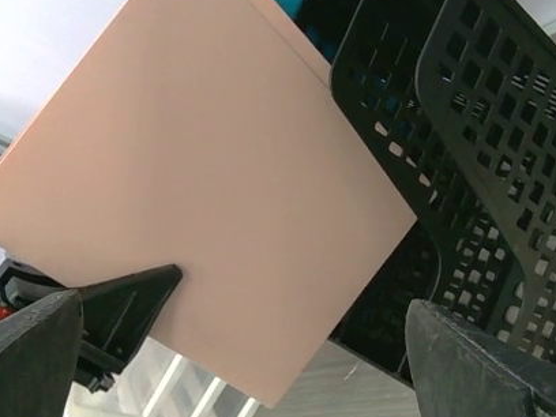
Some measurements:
Query: Estimate the depth separation of point (44, 49) relative to point (465, 207). Use inches. Tell me briefly.
Result: The depth gap between point (465, 207) and the farther point (44, 49) is 13.3 inches.
Query: Can you tell me whether point (500, 188) or point (551, 399) is closer to the camera? Tell me briefly.
Result: Between point (500, 188) and point (551, 399), the one that comes first in depth is point (551, 399).
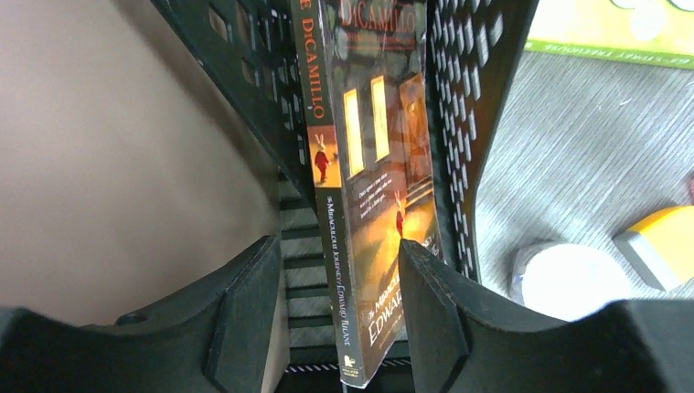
Query: Estimate the depth separation of point (581, 38) relative to point (356, 110). Use inches. Tell me briefly.
Result: The depth gap between point (356, 110) and the farther point (581, 38) is 4.1 inches.
Query: Can you tell me whether point (520, 122) or point (368, 142) is closer to the camera? Tell me briefly.
Result: Between point (520, 122) and point (368, 142), the one that comes first in depth is point (368, 142).
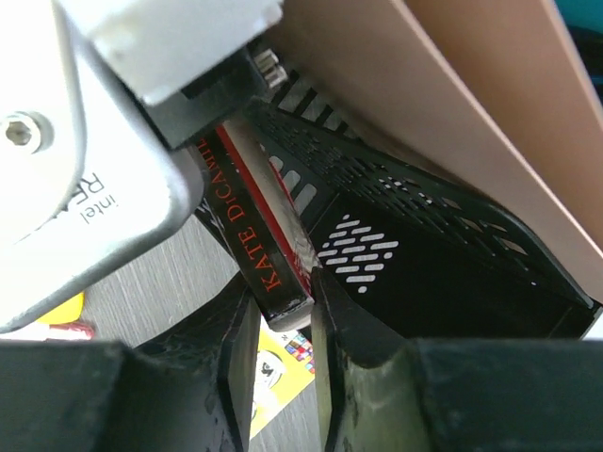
Query: Estimate the depth separation of point (594, 270) relative to point (222, 319). Use inches. Tell me briefly.
Result: The depth gap between point (222, 319) and the farther point (594, 270) is 2.6 inches.
Query: Can you tell me whether point (207, 316) or point (583, 263) is closer to the camera? Tell me briefly.
Result: Between point (207, 316) and point (583, 263), the one that comes first in depth is point (207, 316).
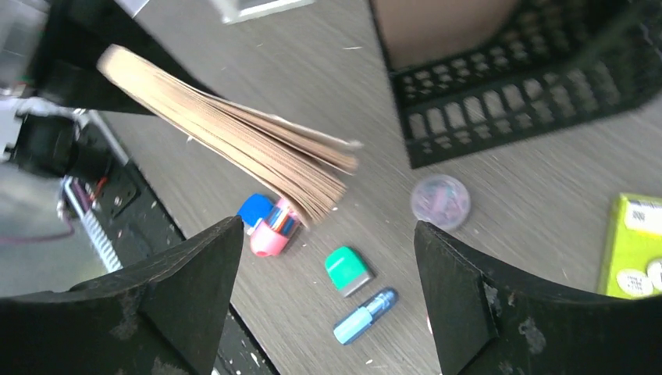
Query: Estimate the depth separation of point (401, 41) relative to point (162, 291). Use inches. Tell me briefly.
Result: The depth gap between point (162, 291) and the farther point (401, 41) is 12.2 inches.
Query: Can you tell me whether point (90, 48) or point (264, 291) is closer to the camera? Tell me briefly.
Result: Between point (90, 48) and point (264, 291), the one that comes first in depth is point (90, 48).
